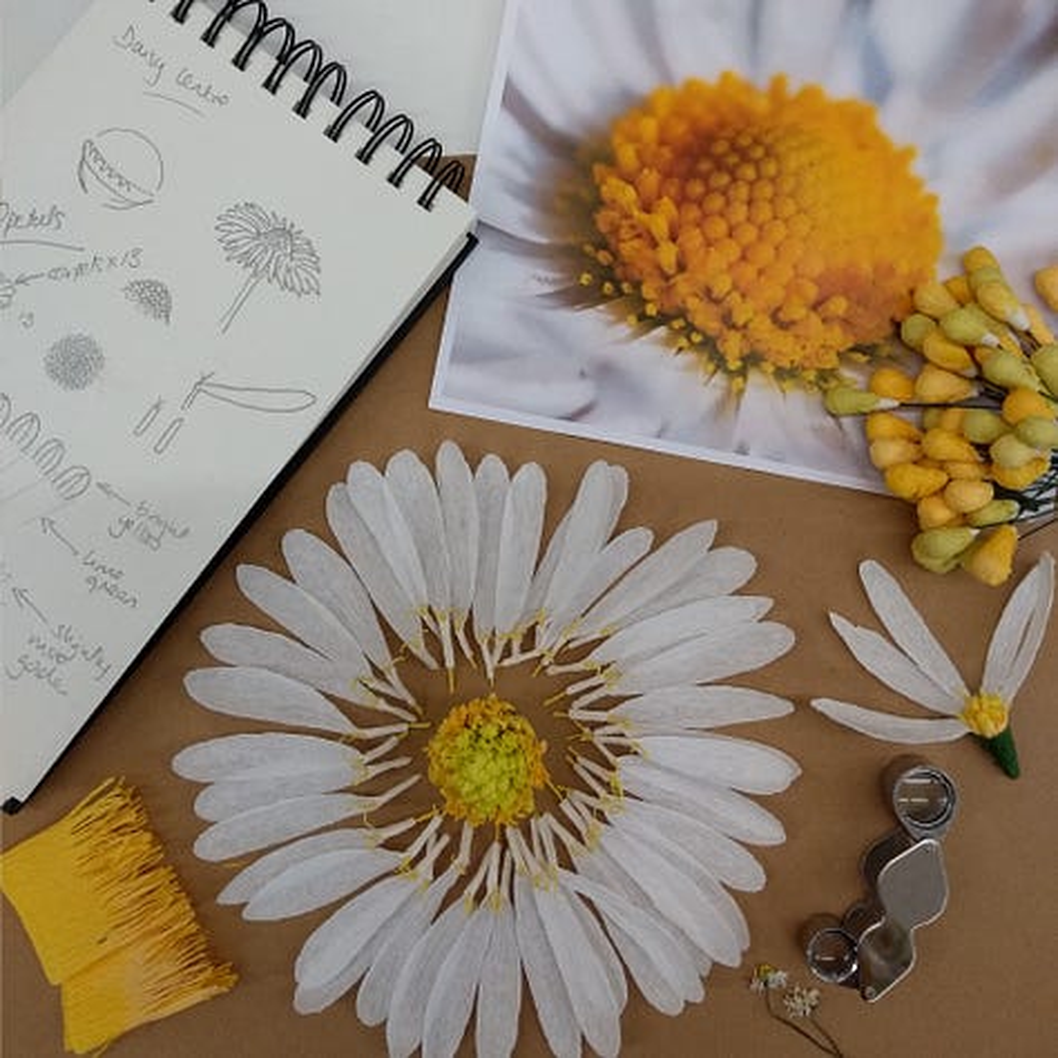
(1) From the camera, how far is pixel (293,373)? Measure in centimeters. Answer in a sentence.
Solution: I'd say 53.2cm.
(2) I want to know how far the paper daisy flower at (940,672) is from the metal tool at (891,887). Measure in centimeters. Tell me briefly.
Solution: roughly 6.8cm
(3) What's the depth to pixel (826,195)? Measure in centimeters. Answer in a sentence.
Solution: I'd say 54.9cm.
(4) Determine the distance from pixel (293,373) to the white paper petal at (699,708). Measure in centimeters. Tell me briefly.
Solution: Somewhere around 16.0cm.
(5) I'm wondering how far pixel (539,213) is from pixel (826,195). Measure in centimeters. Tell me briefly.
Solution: Approximately 8.9cm.
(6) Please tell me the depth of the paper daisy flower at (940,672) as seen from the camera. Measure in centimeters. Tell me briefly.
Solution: Looks like 55.2cm.
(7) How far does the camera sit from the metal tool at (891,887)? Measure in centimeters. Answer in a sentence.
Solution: It's roughly 54.1cm from the lens.
